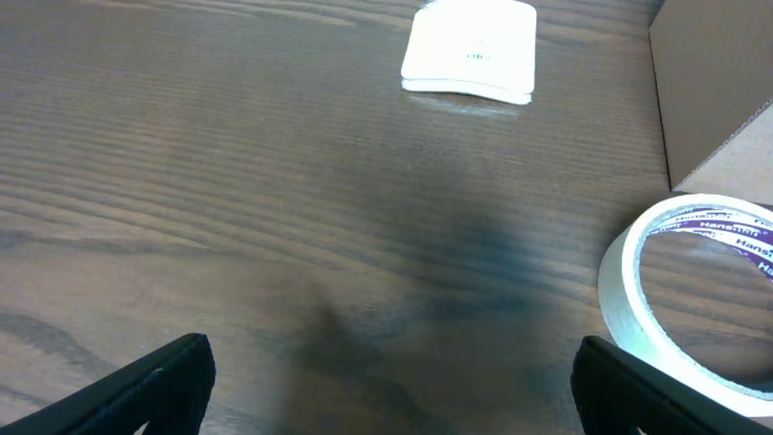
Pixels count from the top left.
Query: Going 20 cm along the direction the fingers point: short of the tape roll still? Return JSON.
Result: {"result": false}
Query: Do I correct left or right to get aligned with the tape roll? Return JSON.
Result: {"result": "right"}
